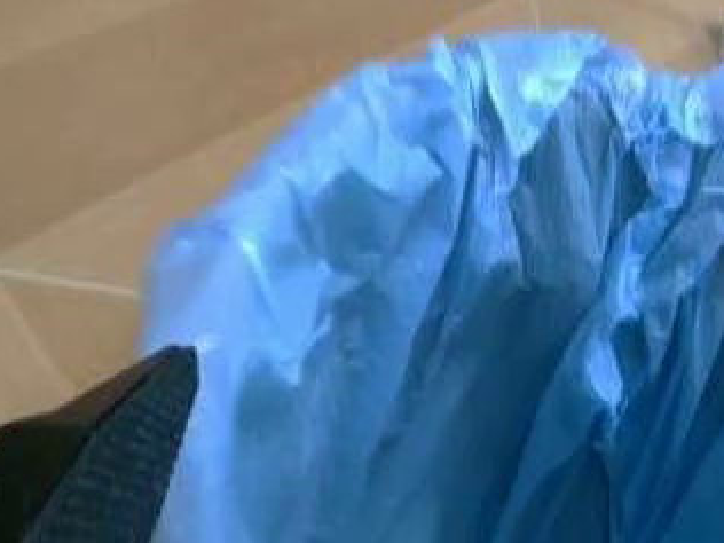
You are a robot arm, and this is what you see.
Prompt: The point at (324, 257) — depth? Report lengths in cm.
Response: 19.8 centimetres

Prompt: quick q: the point at (534, 436) farther from cam than the point at (8, 85)? (yes/no)
Response: no

Prompt: How far are the point at (642, 408) and the point at (324, 257) from each other? Report lengths in cm.
Response: 14.5 centimetres

Prompt: does the point at (548, 101) sit closer to the lens than the point at (642, 408) does
(yes/no)
Response: yes

